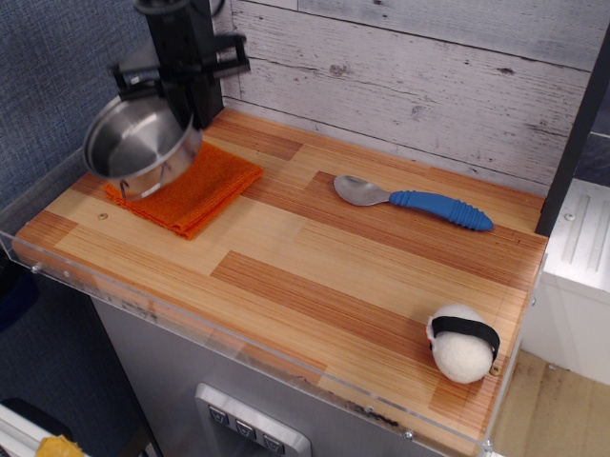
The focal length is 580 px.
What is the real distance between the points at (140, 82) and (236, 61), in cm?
7.3
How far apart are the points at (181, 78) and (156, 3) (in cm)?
6.4
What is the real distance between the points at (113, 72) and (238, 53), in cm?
9.1
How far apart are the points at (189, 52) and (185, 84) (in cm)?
3.1
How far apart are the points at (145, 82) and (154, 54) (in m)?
0.022
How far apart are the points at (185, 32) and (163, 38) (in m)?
0.015
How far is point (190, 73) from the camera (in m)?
0.434
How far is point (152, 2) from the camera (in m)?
0.378
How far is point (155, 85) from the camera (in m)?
0.430
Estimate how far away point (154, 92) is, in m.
0.434
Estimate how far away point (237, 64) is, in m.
0.438
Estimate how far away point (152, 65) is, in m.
0.414
